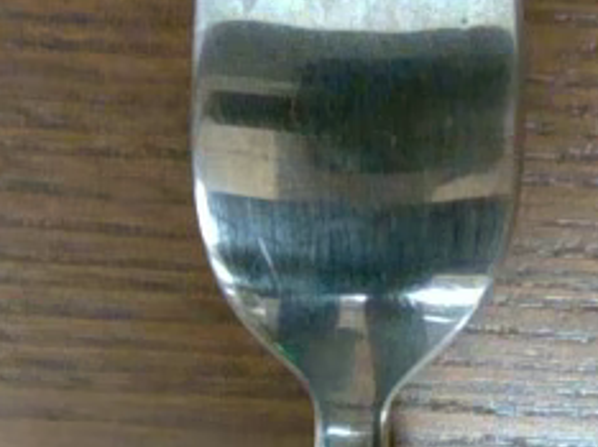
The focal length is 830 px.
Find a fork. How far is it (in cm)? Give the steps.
Position in the image: (359, 77)
Opposite edges: (213, 266), (494, 266)
Size in the image = 494 − 213 = 281 px
Real size ≈ 2.7 cm
Depth = focal length × real size / size in the image = 830 × 2.7 / 281 = 8.0 cm
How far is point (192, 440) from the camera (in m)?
0.09
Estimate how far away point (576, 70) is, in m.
0.08
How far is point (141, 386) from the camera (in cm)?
9.1
